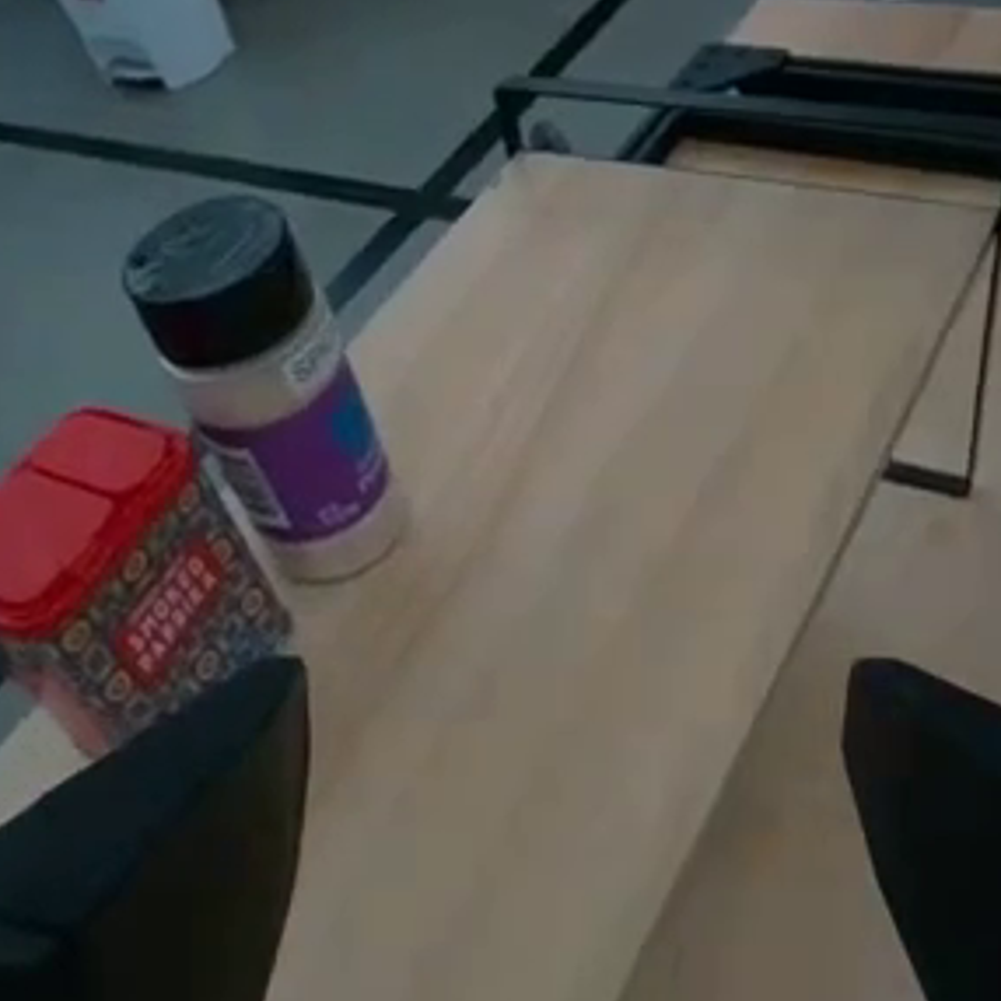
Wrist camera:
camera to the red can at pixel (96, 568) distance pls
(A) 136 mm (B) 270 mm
B
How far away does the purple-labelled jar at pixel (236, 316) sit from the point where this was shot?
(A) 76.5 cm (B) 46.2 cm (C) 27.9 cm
C
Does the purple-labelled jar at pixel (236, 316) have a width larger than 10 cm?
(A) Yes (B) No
B
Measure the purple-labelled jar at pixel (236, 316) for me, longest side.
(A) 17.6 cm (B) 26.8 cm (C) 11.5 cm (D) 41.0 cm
C
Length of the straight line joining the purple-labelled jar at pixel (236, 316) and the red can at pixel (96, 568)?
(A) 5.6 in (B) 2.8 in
B
